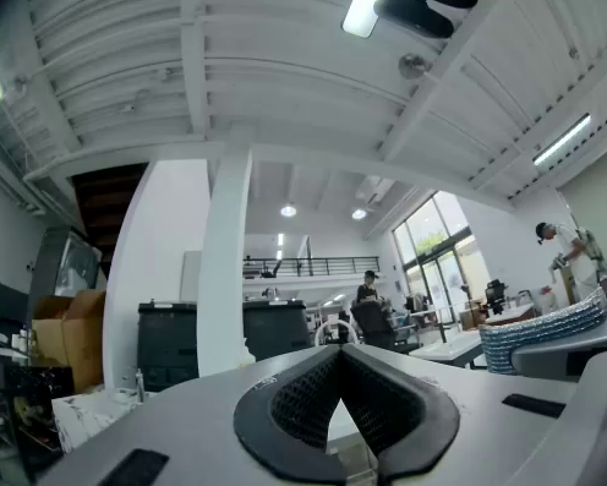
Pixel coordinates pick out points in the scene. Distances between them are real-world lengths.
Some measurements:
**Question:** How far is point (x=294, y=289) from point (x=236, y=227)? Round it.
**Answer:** Somewhere around 4.80 m.

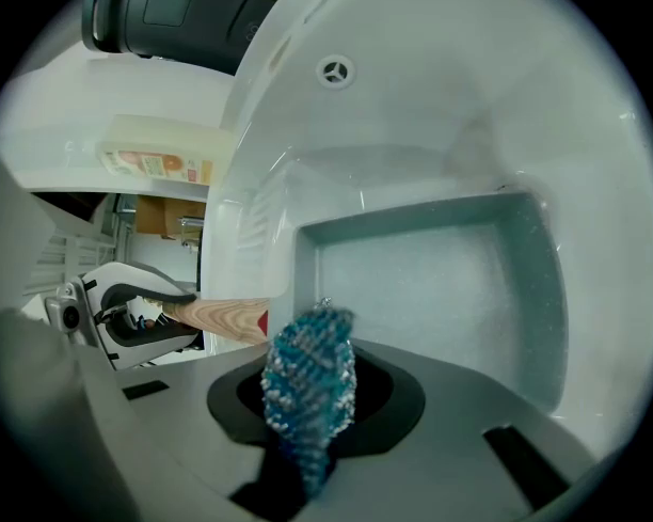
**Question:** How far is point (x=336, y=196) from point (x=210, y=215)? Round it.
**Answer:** Somewhere around 0.28 m.

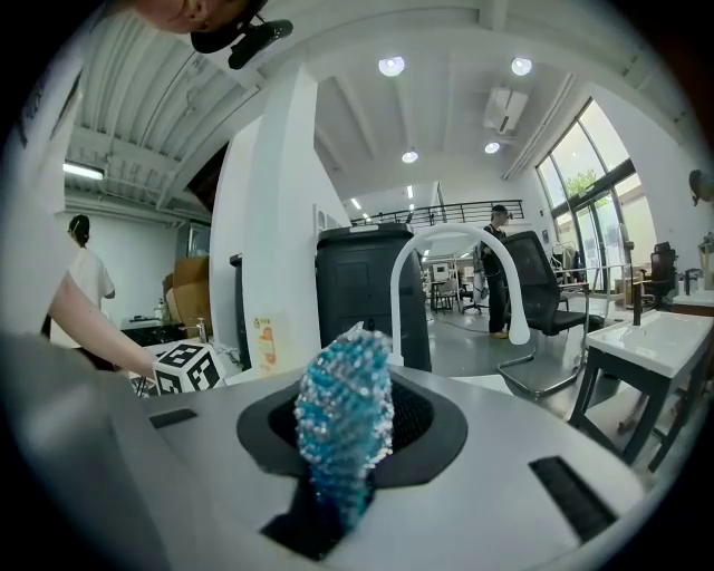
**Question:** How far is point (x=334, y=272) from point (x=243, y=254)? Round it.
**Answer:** Somewhere around 0.41 m.

